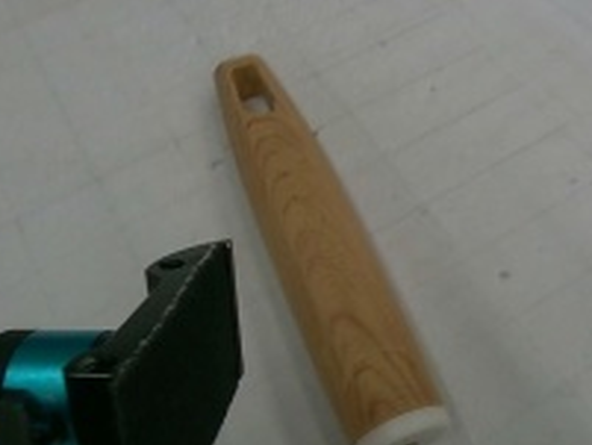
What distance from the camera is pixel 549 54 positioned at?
0.190 m

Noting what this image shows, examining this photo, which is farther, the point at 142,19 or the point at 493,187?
the point at 142,19

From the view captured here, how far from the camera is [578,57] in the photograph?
0.188m

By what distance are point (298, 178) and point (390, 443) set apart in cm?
6.7

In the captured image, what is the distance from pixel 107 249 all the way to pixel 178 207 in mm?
21

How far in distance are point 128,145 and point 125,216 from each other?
0.082ft

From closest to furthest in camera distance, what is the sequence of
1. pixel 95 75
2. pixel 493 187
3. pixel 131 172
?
pixel 493 187, pixel 131 172, pixel 95 75

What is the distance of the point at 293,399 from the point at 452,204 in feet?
0.213

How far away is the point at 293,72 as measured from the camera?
0.659ft

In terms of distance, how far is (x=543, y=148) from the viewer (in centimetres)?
17.1

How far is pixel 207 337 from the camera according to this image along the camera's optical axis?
3.56 inches

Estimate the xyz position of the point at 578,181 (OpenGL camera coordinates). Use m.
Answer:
(0.076, 0.011, -0.164)

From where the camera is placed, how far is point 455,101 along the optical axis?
0.608 feet

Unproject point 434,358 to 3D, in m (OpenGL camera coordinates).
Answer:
(0.032, -0.031, -0.144)

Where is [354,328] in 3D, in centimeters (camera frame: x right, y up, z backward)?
(1.2, -2.2, -12.9)

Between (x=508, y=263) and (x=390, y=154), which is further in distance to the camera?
(x=390, y=154)

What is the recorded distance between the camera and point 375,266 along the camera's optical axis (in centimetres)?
14.1

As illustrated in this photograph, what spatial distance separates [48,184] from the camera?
0.191 metres

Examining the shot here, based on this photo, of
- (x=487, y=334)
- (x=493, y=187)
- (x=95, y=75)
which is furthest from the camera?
(x=95, y=75)

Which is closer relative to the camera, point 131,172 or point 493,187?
point 493,187

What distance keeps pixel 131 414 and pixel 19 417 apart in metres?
0.010

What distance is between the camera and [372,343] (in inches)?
4.97

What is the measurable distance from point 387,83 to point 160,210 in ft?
0.248
